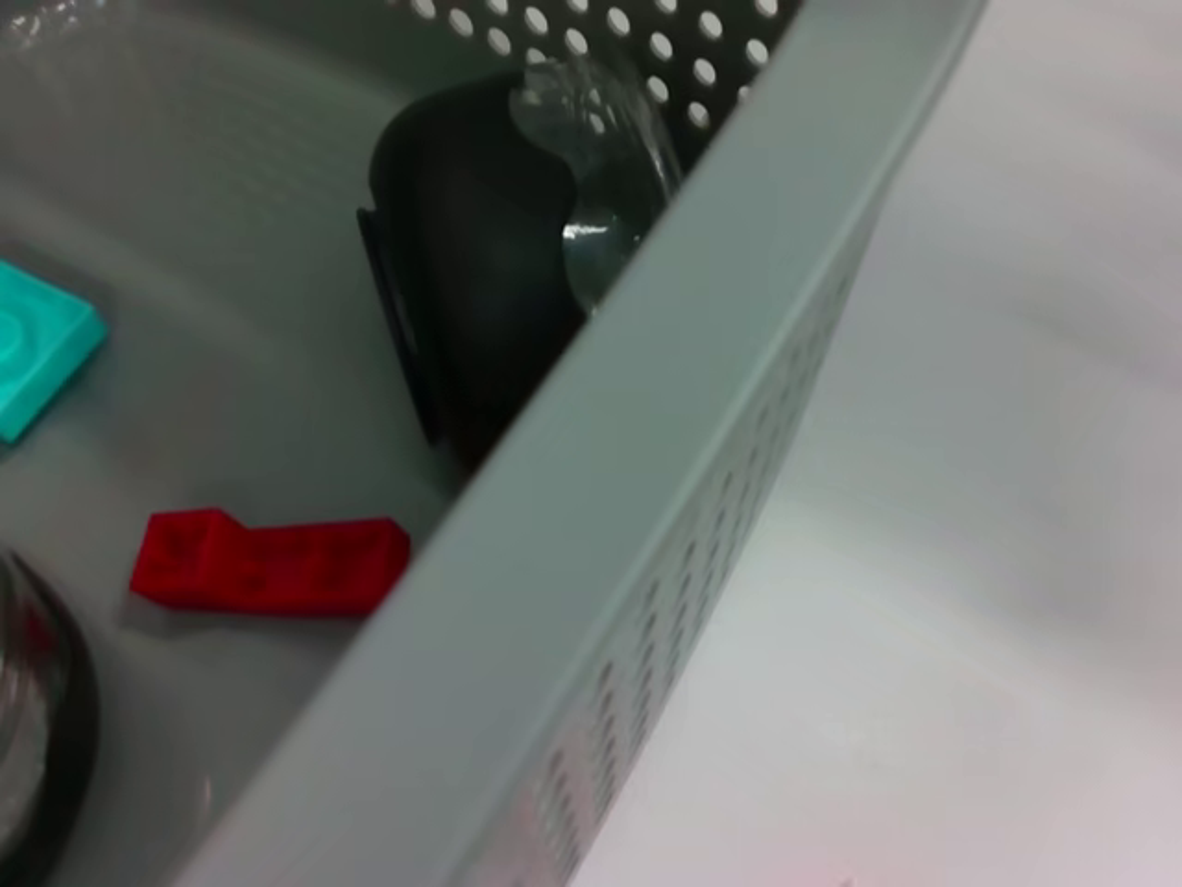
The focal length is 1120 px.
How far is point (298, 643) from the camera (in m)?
0.21
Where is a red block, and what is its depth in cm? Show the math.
Position in the image: (268, 560)
Edges: (267, 616), (272, 527)
Apparent size = √((272 − 267)² + (616 − 527)²) = 89 px
Actual size ≈ 1.6 cm
Depth = focal length × actual size ÷ apparent size = 1120 × 1.6 ÷ 89 = 20.1 cm
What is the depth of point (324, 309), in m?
0.25
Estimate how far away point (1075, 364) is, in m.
0.24
